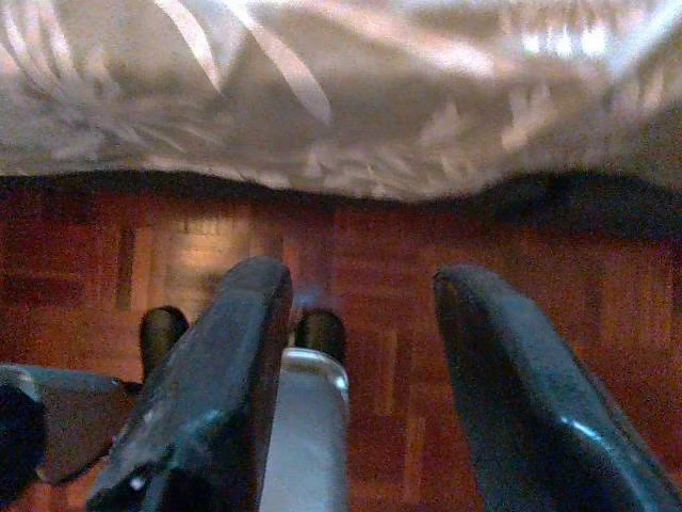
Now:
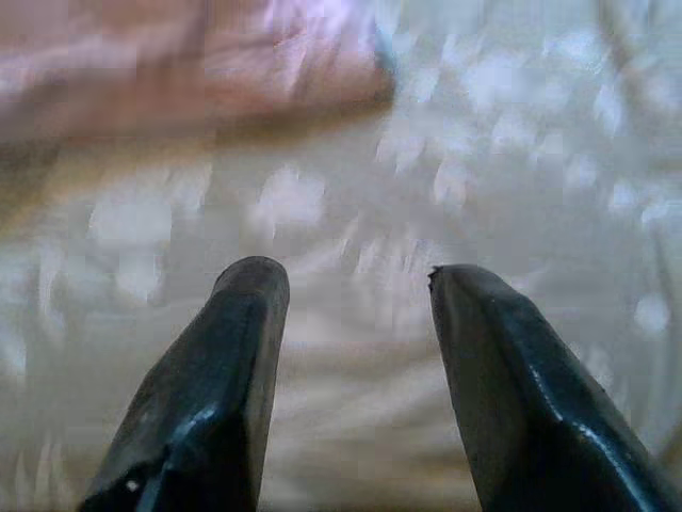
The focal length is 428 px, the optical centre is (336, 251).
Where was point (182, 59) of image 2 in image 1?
out of view
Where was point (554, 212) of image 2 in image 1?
out of view
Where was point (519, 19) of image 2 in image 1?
out of view
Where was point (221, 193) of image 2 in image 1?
out of view
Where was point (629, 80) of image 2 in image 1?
out of view
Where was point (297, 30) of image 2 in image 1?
out of view
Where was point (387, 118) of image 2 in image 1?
out of view
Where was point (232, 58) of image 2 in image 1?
out of view
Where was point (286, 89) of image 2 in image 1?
out of view
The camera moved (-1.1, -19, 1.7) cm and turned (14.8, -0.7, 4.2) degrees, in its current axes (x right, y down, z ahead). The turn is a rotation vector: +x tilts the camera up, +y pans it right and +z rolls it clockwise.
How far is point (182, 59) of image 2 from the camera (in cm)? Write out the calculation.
Match in image 1: out of view, so can't triangulate
Estimated depth ≈ 26.0 cm
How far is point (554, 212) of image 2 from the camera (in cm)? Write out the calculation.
Match in image 1: out of view, so can't triangulate
Estimated depth ≈ 27.6 cm
